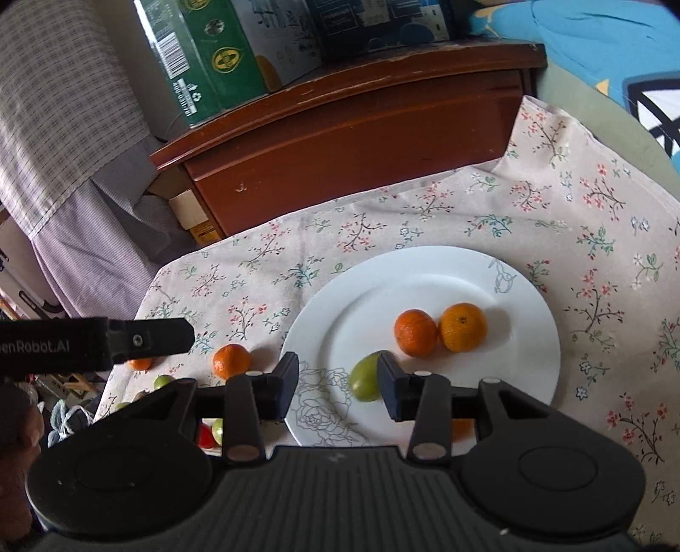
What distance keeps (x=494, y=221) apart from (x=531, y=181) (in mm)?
98

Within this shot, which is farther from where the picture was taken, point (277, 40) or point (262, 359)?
point (277, 40)

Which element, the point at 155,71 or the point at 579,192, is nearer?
the point at 579,192

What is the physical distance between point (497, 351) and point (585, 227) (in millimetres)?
169

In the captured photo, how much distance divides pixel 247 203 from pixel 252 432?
1.225ft

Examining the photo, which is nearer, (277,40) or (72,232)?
(277,40)

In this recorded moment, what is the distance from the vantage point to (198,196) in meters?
0.40

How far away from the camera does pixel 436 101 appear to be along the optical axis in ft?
0.96

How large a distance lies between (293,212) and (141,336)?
29.9 centimetres

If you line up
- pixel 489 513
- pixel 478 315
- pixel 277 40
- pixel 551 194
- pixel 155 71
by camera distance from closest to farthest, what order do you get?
1. pixel 489 513
2. pixel 478 315
3. pixel 551 194
4. pixel 277 40
5. pixel 155 71

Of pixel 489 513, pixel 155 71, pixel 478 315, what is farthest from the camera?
pixel 155 71

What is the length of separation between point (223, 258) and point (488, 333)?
0.33 metres

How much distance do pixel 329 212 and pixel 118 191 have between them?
409mm

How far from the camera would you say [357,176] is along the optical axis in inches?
14.56

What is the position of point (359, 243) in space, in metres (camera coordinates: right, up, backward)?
(0.025, 0.045, -0.335)

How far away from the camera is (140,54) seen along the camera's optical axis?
19.93 inches

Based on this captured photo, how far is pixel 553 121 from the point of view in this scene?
0.760 ft

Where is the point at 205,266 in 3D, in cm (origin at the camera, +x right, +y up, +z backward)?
(-18.0, 2.6, -41.1)

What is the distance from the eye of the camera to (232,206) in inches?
15.72

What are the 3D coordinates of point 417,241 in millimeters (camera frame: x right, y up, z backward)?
(81, 44, -308)

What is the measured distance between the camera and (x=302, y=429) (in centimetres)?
19.3

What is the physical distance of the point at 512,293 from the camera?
0.21 meters

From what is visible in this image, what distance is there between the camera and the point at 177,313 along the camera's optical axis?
14.29 inches
